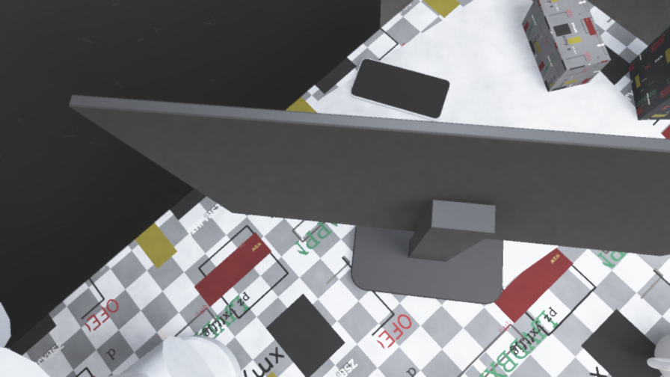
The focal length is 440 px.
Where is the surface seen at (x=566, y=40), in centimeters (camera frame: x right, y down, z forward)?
(34.4, -22.0, 65.7)

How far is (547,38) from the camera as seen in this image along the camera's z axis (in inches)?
26.64

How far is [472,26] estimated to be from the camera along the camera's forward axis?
756 mm

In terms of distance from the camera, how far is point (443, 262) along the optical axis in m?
0.650

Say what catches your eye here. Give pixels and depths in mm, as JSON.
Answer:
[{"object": "box", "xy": [564, 43], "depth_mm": 656}, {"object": "monitor", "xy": [411, 185], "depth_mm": 371}, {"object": "phone", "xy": [401, 89], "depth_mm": 728}]

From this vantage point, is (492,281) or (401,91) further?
(401,91)

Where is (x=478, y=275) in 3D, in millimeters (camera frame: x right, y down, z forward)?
(208, 127, 642)

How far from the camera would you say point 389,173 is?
1.130 feet

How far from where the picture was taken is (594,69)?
2.181 feet

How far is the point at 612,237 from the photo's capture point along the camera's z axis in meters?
0.477

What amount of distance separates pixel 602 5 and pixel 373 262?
1.576 m

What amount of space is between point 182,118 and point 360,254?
43.1cm

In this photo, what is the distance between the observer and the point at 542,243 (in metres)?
0.561

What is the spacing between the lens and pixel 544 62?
70.4 centimetres

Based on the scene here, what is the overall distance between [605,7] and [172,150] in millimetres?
1835

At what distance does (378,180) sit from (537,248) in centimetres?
40.1

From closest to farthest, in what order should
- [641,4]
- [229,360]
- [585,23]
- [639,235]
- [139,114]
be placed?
[139,114] → [639,235] → [229,360] → [585,23] → [641,4]

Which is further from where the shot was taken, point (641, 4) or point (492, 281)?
point (641, 4)
